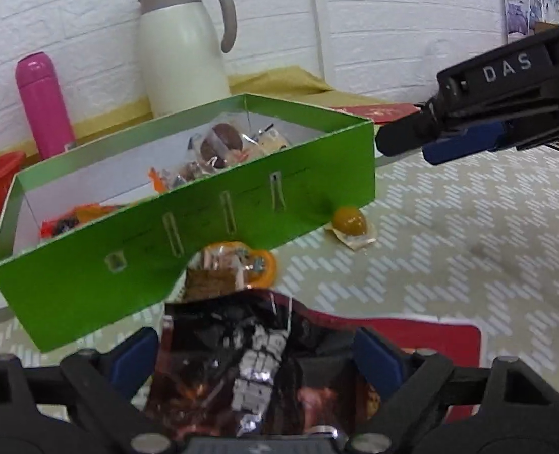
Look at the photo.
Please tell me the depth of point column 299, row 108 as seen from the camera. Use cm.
34.3cm.

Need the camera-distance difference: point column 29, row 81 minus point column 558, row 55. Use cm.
31.8cm.

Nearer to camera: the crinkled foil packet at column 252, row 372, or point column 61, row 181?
The crinkled foil packet at column 252, row 372.

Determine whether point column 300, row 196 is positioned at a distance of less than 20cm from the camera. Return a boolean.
False

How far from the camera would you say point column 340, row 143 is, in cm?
25.6cm.

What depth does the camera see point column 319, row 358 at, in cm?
13.5cm.

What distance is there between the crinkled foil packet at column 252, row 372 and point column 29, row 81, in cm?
51.1cm.

